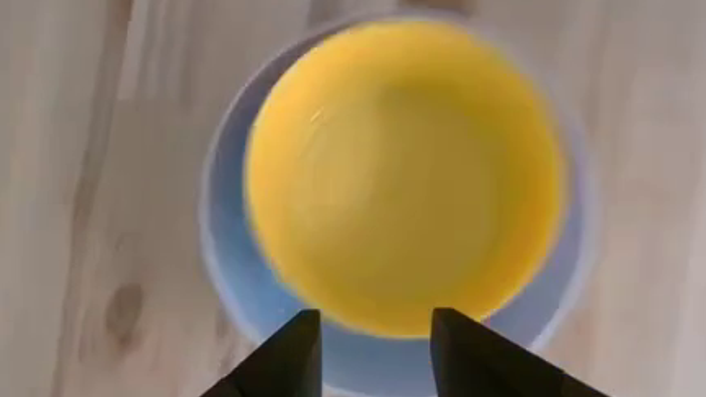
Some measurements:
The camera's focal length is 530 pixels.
Operator: When you look at this photo, can you tell me which of the two, point (x=273, y=311) or point (x=208, y=361), is positioned farther away from the camera that took it?
Robot: Point (x=208, y=361).
Operator: How far apart are point (x=523, y=93) and point (x=383, y=191) in real space, point to point? A rough figure will do.
Robot: 7 centimetres.
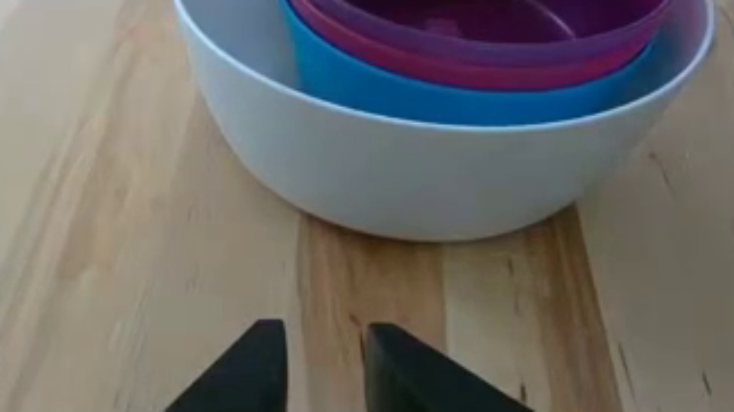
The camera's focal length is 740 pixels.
Operator: When you look at this photo, can you tell me which of the two, point (x=408, y=313) or point (x=114, y=37), is positioned farther away from the camera that took it?
Robot: Point (x=114, y=37).
Operator: How far apart are point (x=250, y=82) and point (x=402, y=388) in real space, point to point? A rough figure will do.
Robot: 12 centimetres.
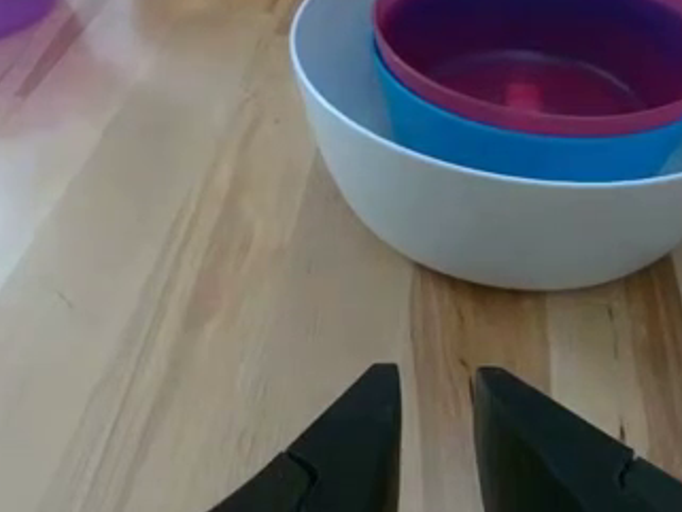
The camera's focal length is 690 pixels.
Operator: When you look at this photo, can you tell me which of the two, point (x=75, y=228) or point (x=183, y=417), is positioned farther away from the camera that took it?
Robot: Point (x=75, y=228).
Operator: How far apart are point (x=75, y=228) and point (x=130, y=113) in real space, point to point? A rough figure will do.
Robot: 7 centimetres.
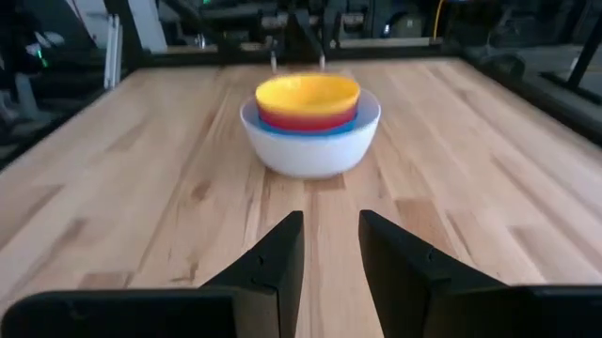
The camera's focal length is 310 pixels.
Operator: When you look at this photo, can you tell me which of the two, point (x=513, y=113) or point (x=516, y=27), is positioned farther away from the camera that took it?
Robot: Point (x=516, y=27).
Operator: How far apart are point (x=524, y=86) and point (x=412, y=246) in real space, point to point? A rough figure will do.
Robot: 58 centimetres.
